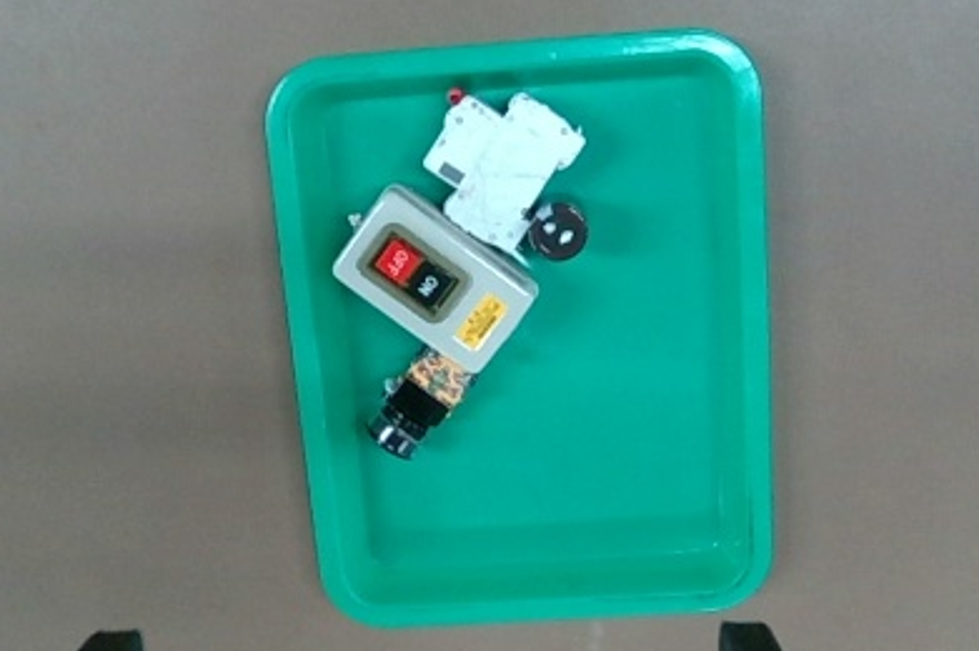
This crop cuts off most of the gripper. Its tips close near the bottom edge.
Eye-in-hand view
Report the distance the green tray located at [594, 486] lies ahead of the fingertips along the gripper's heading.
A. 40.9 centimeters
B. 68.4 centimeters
A. 40.9 centimeters
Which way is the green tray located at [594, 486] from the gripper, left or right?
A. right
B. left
A. right
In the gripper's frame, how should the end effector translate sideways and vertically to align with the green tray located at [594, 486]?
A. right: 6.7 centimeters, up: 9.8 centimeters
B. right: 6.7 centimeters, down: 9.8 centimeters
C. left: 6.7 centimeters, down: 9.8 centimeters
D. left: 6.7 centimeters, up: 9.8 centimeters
B. right: 6.7 centimeters, down: 9.8 centimeters
